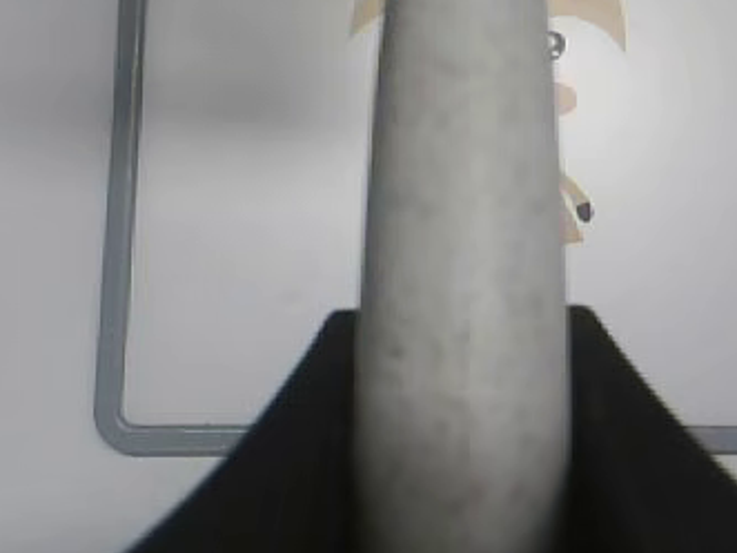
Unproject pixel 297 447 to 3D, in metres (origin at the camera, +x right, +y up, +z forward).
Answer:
(-0.006, -0.014, 0.095)

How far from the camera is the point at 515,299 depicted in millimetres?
91

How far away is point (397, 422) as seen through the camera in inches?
3.60

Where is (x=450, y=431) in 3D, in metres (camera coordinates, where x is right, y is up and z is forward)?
(0.007, -0.012, 0.089)

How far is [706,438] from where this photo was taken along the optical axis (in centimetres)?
32.9

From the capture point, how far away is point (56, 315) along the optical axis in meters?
0.334

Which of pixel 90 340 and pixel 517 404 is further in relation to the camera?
pixel 90 340

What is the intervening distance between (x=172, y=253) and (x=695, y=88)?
16.8 centimetres

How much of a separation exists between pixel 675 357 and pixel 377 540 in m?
0.255

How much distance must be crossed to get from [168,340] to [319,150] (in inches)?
2.78

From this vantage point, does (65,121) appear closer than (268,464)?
No

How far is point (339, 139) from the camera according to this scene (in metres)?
0.331

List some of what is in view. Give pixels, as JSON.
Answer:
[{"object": "handle", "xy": [459, 123]}]

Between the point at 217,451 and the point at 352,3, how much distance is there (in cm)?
13.9

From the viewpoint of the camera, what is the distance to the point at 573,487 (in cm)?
9.5

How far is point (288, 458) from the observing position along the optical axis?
9.3cm

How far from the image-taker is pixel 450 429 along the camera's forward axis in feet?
0.293

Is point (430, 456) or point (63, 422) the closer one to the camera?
point (430, 456)
